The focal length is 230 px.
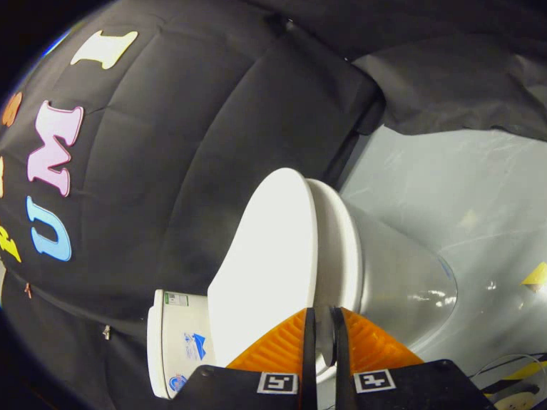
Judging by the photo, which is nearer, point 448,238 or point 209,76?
point 448,238

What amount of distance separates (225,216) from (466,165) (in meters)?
0.757

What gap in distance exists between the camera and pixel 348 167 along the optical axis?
883mm

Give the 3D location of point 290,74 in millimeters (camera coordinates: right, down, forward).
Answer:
(27, -447, 596)

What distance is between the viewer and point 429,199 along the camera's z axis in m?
0.505

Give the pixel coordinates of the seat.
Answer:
(339,253)

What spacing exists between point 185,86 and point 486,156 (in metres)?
0.812

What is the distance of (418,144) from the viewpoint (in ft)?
1.924

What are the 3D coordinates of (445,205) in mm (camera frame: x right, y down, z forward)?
(414, -7, 459)

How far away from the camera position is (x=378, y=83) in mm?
644

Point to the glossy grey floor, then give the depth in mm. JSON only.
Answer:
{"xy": [501, 196], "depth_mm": 324}

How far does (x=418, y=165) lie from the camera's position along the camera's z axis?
0.569 meters

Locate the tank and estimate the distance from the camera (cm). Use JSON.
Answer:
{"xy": [173, 342], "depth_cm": 38.0}

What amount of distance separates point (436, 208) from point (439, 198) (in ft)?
0.104

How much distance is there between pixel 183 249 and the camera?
0.831 meters

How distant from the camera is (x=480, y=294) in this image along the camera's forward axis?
11.87 inches

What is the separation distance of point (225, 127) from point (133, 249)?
2.034ft

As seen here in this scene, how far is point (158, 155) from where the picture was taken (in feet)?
2.062

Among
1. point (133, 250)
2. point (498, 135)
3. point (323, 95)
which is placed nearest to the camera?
point (498, 135)

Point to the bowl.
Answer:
(409,282)

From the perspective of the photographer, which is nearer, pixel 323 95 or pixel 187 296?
pixel 187 296
